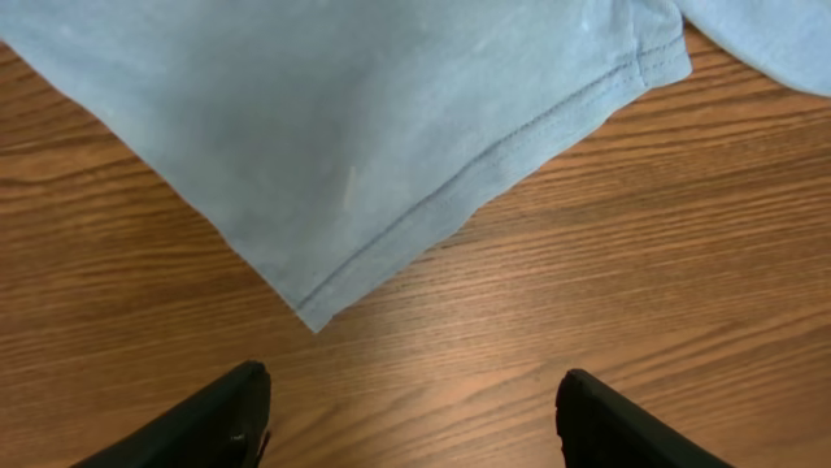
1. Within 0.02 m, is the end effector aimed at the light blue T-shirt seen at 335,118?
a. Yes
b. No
b.
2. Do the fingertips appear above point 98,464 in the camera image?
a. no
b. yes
b.
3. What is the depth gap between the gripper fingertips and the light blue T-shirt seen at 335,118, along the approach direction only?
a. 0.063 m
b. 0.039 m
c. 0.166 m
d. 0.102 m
d.
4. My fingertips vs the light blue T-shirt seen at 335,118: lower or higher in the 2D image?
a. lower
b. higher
a.
